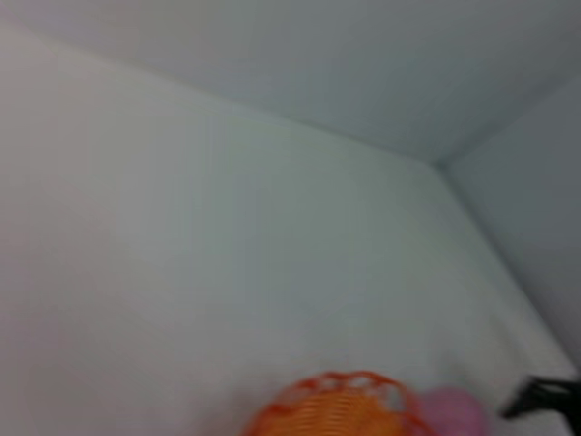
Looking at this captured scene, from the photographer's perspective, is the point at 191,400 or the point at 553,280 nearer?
the point at 191,400

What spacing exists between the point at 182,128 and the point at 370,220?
25.3cm

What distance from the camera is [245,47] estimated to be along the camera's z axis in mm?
505

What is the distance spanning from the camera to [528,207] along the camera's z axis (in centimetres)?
82.6

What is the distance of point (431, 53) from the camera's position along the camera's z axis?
0.634 m

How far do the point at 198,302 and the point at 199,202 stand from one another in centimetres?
9.4

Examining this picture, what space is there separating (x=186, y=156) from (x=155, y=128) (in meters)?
0.032

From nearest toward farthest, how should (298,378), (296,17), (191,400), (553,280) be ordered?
(191,400), (298,378), (296,17), (553,280)

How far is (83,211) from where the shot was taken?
1.083ft

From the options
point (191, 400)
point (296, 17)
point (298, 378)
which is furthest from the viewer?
point (296, 17)

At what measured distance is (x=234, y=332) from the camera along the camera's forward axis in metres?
0.355

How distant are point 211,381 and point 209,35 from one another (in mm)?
298

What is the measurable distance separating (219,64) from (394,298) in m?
0.277

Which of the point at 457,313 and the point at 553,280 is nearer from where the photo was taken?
the point at 457,313

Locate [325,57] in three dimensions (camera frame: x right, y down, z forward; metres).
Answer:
(0.041, -0.165, 0.560)

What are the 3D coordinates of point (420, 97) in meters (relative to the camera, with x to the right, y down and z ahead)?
(0.173, -0.157, 0.707)

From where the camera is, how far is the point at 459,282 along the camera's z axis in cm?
69.3

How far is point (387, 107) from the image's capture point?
699 millimetres

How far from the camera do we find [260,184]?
0.496 m

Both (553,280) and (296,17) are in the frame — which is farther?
(553,280)

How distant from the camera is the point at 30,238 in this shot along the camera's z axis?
0.294 m

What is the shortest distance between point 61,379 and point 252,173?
27.7 cm

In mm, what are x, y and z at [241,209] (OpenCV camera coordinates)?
(-36, -9, 449)
